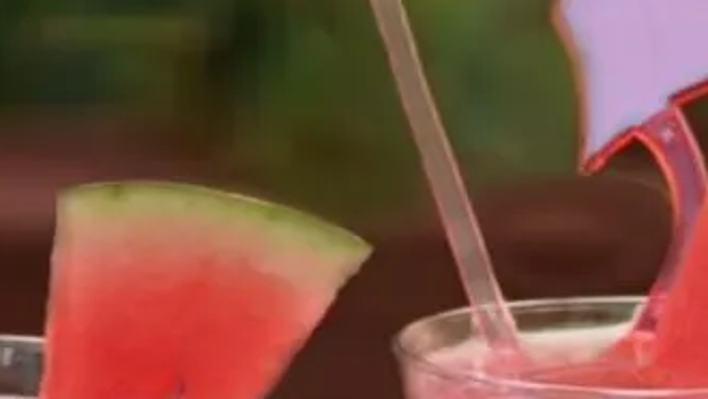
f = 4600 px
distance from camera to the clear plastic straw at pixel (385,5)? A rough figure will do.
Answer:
857 millimeters
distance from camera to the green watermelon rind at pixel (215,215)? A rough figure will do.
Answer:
830 millimeters
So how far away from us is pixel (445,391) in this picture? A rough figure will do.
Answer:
861 millimeters
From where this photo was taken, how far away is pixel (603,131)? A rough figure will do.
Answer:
863 millimeters
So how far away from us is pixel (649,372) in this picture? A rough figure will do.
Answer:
860 millimeters
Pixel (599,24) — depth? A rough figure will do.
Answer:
857 millimeters
